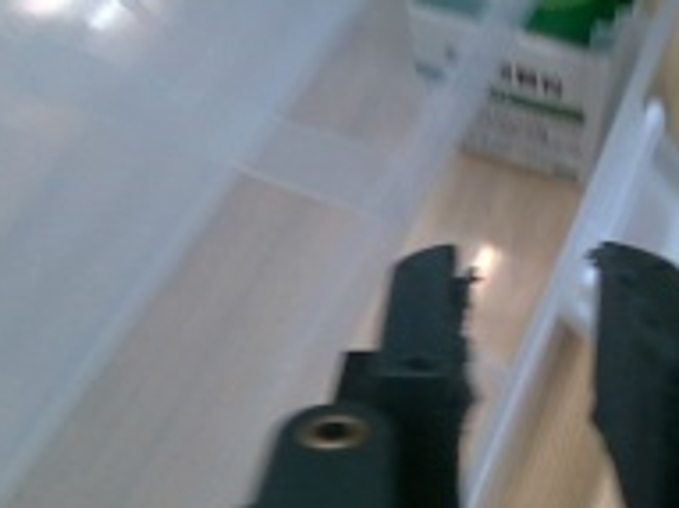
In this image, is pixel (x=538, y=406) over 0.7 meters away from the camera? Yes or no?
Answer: no
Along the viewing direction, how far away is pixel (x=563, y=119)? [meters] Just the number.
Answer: 0.29
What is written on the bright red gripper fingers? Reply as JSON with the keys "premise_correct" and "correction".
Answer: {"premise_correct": false, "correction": "The gripper fingers are black, not red, and no writing can be seen on them."}
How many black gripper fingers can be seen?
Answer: There are two black gripper fingers in view.
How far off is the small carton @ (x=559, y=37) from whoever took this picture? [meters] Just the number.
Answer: 0.26
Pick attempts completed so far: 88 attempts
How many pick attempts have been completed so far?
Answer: 88 attempts
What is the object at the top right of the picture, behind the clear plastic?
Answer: A white and green carton
